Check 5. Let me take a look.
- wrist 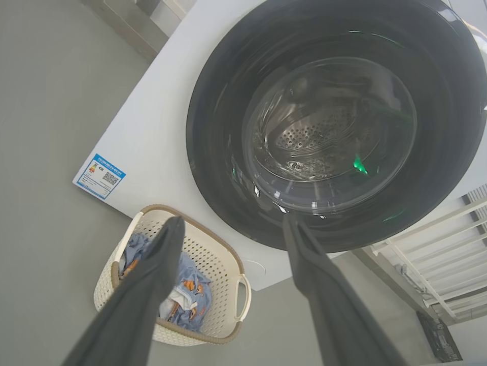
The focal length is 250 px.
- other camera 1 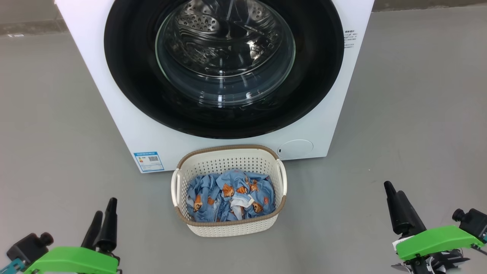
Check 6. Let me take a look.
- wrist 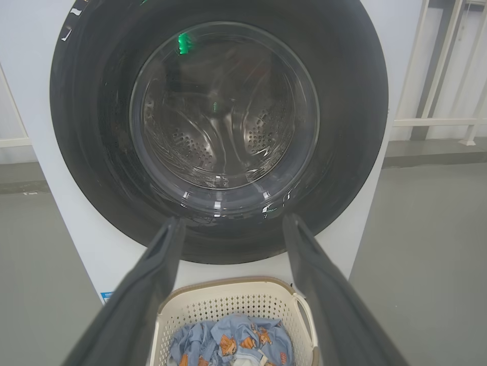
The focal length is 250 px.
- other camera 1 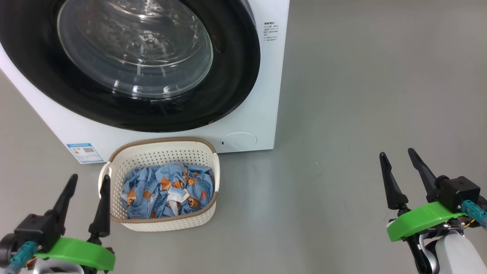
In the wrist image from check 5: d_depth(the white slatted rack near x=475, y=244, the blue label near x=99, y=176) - 107.4 cm.
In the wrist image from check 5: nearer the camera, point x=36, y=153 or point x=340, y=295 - Point x=340, y=295.
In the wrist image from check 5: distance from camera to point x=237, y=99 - 37.9 cm.
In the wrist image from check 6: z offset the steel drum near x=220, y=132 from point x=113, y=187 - 6.1 cm.
